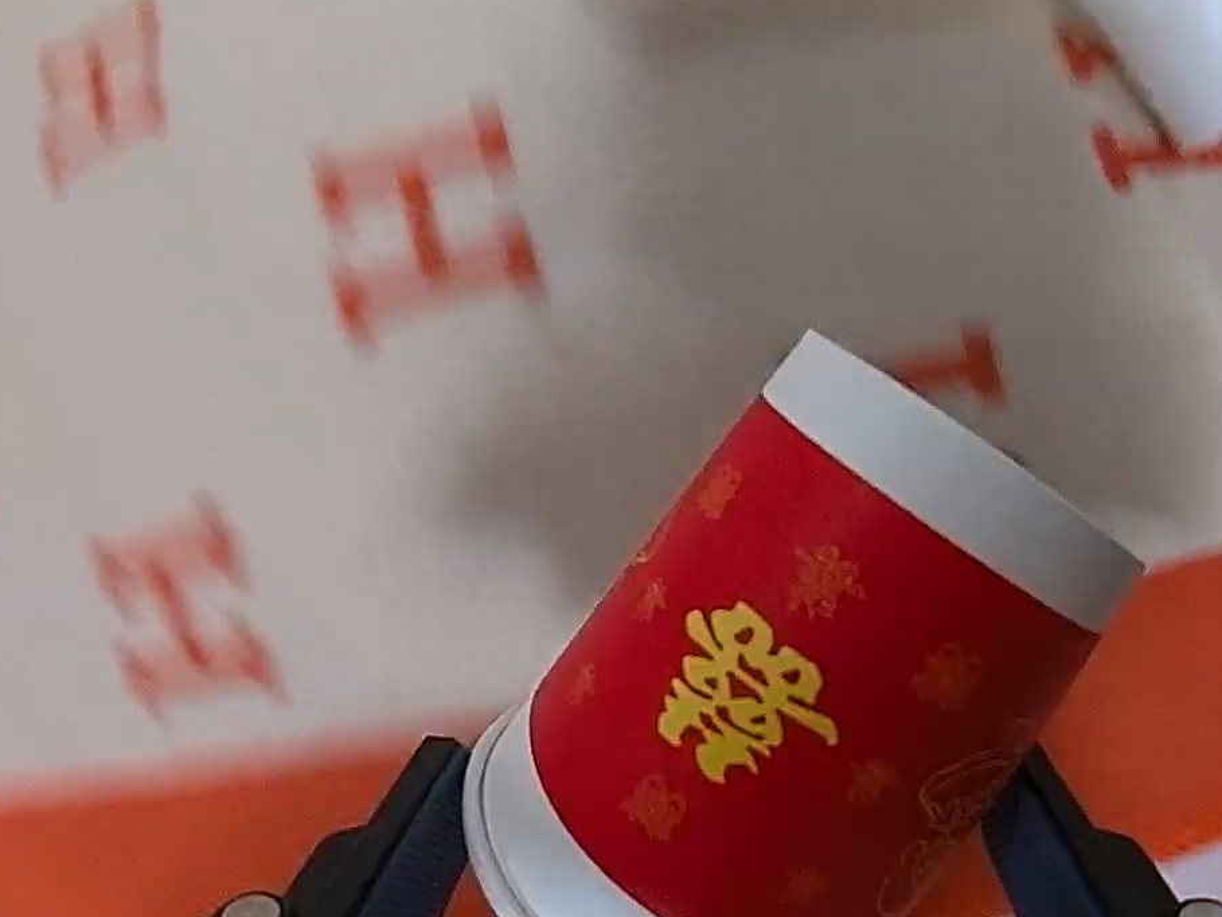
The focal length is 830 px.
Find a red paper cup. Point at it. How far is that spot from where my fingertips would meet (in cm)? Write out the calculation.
Where the fingertips would meet: pixel (718, 757), depth ≈ 13.1 cm
Red paper cup: pixel (846, 633), depth ≈ 7.8 cm
Ahead = object depth - fingertip depth = 7.8 - 13.1 = -5.3 cm
Right of the fingertips ≈ 1.2 cm
Down from the fingertips ≈ -2.6 cm
Total distance = sqrt(ahead^2 + right^2 + down^2) = sqrt((-5.3)^2 + 1.2^2 + (-2.6)^2) = 6.0 cm
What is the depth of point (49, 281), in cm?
16.1
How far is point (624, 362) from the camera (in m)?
0.167
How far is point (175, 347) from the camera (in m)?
0.164
